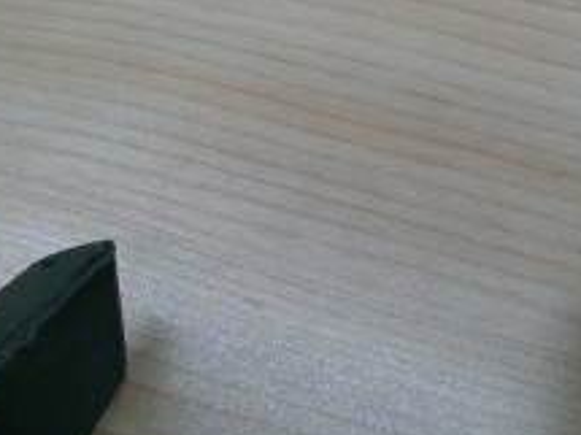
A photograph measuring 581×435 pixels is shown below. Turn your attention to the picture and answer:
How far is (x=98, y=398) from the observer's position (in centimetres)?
8.1

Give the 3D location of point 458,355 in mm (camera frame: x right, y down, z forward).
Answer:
(30, 25, 104)

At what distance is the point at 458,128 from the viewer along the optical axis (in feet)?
0.416

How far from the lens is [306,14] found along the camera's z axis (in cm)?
14.4

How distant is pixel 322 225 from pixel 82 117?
0.194 ft

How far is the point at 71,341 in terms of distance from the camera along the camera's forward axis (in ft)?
0.240

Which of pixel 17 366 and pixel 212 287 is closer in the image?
pixel 17 366

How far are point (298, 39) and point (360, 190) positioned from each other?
0.143 ft

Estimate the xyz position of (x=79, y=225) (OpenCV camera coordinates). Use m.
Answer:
(-0.042, 0.002, 0.120)

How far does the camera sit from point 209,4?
147 millimetres

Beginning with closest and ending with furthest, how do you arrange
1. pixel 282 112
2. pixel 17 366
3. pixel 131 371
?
pixel 17 366
pixel 131 371
pixel 282 112

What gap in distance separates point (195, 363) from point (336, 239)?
0.116 ft

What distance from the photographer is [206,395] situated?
0.103 metres

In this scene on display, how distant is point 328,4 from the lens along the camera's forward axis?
0.145 meters

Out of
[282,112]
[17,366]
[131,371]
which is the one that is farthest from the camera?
[282,112]

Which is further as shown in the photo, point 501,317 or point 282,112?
point 282,112

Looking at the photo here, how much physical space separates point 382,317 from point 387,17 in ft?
0.249

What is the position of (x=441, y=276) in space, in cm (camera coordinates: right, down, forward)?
(2.9, 1.1, 11.1)

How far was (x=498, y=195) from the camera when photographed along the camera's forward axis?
0.389 feet

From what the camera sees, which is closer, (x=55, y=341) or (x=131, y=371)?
(x=55, y=341)

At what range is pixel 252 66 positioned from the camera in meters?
0.137

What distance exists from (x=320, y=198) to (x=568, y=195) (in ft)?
0.168

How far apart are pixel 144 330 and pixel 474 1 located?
11.0cm
